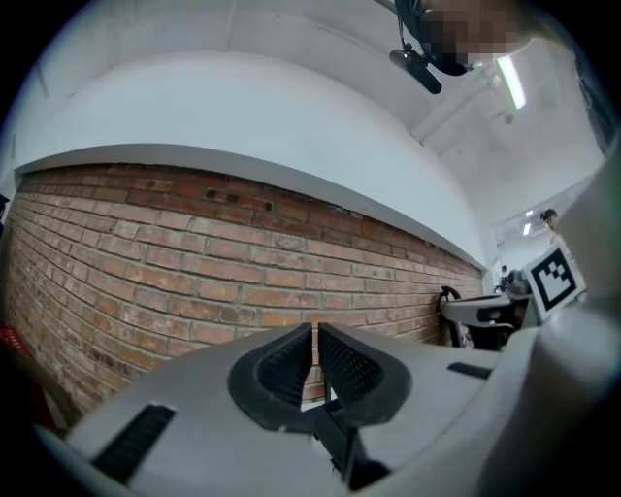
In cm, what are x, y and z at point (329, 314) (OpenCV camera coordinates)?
(5.5, 21.1, 43.7)

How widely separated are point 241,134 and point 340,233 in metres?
0.475

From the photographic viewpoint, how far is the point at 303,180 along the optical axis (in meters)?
0.418

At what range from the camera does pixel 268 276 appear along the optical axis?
0.405m

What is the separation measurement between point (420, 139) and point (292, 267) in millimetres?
2033

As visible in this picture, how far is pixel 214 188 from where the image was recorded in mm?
412

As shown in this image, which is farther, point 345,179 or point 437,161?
point 437,161

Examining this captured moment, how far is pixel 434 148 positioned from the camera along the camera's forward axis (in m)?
1.470

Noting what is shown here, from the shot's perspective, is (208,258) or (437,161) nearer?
(208,258)

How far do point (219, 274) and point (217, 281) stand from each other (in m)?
0.019

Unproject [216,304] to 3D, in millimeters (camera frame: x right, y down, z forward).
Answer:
(-248, 146, 328)

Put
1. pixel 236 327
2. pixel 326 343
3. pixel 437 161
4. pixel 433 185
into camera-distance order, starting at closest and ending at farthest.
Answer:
pixel 326 343
pixel 236 327
pixel 433 185
pixel 437 161

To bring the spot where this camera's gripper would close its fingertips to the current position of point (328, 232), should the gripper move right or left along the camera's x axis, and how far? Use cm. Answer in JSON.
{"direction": "right", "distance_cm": 5.2}

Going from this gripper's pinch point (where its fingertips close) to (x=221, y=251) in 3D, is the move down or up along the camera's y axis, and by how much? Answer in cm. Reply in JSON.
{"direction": "up", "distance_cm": 4.4}

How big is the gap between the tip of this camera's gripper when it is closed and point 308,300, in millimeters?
334

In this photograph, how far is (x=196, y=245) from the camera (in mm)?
347

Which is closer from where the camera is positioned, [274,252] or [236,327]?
[236,327]

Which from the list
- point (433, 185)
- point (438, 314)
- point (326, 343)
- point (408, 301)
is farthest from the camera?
point (433, 185)

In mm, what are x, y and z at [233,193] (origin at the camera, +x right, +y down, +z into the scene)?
(-260, -182, 432)

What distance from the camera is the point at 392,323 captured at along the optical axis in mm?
523

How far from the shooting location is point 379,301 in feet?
1.738

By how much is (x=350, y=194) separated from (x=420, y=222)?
0.397 metres

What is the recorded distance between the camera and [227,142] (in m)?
0.324

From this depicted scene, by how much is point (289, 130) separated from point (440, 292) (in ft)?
3.862

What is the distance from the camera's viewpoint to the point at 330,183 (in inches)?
16.83

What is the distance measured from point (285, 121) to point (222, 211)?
0.403 meters

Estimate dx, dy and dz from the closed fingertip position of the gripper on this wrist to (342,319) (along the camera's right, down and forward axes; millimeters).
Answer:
(91, 182, 338)
